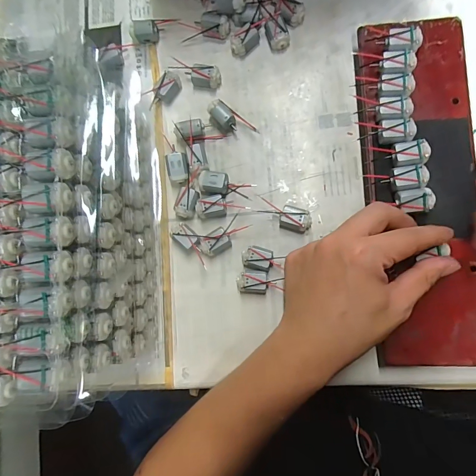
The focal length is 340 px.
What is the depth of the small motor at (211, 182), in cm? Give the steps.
Edges: (198, 182), (228, 182)
Real size ≈ 2.9 cm
Size in pixels = 228 − 198 = 30 px
Distance from the camera = focal length × real size ÷ size in pixels = 340 × 2.9 ÷ 30 = 32.9 cm
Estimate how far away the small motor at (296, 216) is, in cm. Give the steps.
Edges: (279, 215), (311, 224)
Real size ≈ 3.1 cm
Size in pixels = √((311 − 279)² + (224 − 215)²) = 33 px
Distance from the camera = focal length × real size ÷ size in pixels = 340 × 3.1 ÷ 33 = 31.9 cm
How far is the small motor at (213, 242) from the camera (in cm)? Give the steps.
Edges: (202, 252), (229, 235)
Real size ≈ 3.0 cm
Size in pixels = √((229 − 202)² + (252 − 235)²) = 32 px
Distance from the camera = focal length × real size ÷ size in pixels = 340 × 3.0 ÷ 32 = 31.9 cm
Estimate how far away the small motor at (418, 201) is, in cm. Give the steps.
Edges: (395, 203), (436, 198)
Real size ≈ 3.3 cm
Size in pixels = √((436 − 395)² + (203 − 198)²) = 41 px
Distance from the camera = focal length × real size ÷ size in pixels = 340 × 3.3 ÷ 41 = 27.4 cm
